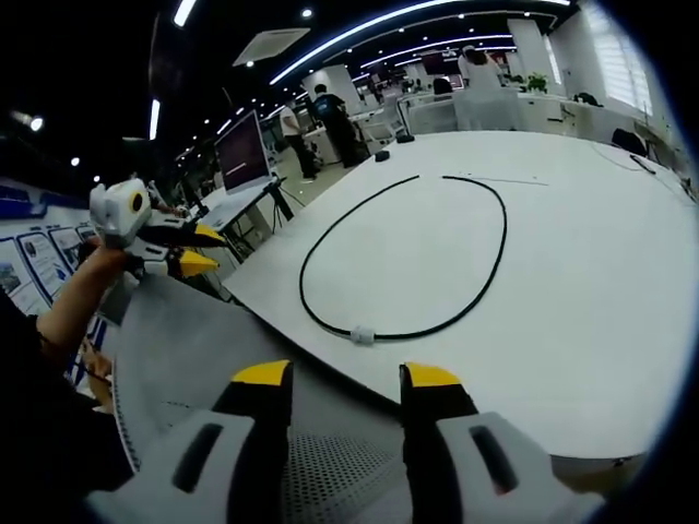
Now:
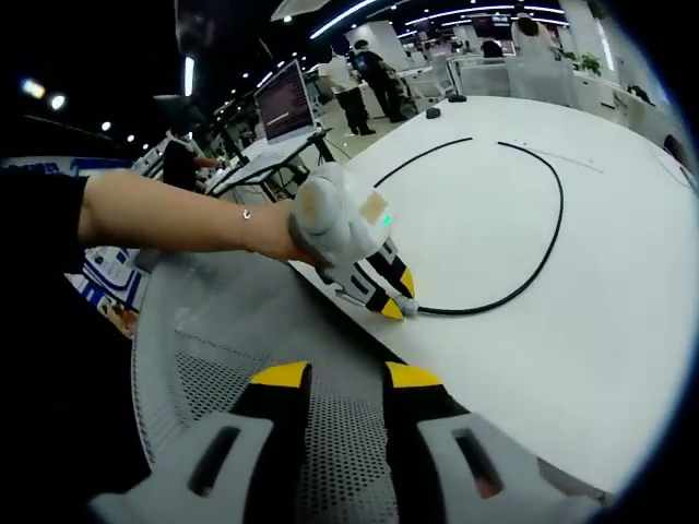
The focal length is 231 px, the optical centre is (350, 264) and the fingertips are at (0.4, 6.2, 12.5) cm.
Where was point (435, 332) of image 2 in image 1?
[393, 356]
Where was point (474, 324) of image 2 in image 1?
[431, 343]
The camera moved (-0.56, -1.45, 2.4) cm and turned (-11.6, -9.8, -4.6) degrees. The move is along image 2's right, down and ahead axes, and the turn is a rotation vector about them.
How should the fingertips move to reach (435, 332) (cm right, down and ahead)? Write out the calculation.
Match in image 1: (393, 356)
Lens distortion: small
With the camera's turn undone = (393, 356) rotated by (11.6, 9.8, 4.6) degrees = (426, 313)
Disparity in y = 313 - 332 = -19 px
Pixels from centre = 313 - 264 = 49 px
Depth = (focal length · move down - pixels from centre · move ahead) / disparity = (231 · (-1.45) - 49 · 2.4) / (-19) = (-334.95 - 117.6) / (-19) = -452.55 / (-19) = 23.8 cm
Right of the camera ≈ 9.5 cm
Down from the camera ≈ 7.6 cm
From the fingertips = (right, down, depth) - fingertips = (9.5, 7.6, 23.8) - (0.4, 6.2, 12.5) = (9.1, 1.4, 11.3) cm
Is that point where the fingertips would close? no
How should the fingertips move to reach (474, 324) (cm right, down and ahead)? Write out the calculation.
Match in image 1: (431, 343)
Lens distortion: significant, but it mostly cancels in the depth
With the camera's turn undone = (431, 343) rotated by (11.6, 9.8, 4.6) degrees = (468, 305)
Disparity in y = 305 - 324 = -19 px
Pixels from centre = 305 - 264 = 41 px
Depth = (focal length · move down - pixels from centre · move ahead) / disparity = (231 · (-1.45) - 41 · 2.4) / (-19) = (-334.95 - 98.4) / (-19) = -433.35 / (-19) = 22.8 cm
Right of the camera ≈ 14.0 cm
Down from the camera ≈ 6.8 cm
From the fingertips = (right, down, depth) - fingertips = (14.0, 6.8, 22.8) - (0.4, 6.2, 12.5) = (13.6, 0.6, 10.3) cm
Is that point where the fingertips would close? no
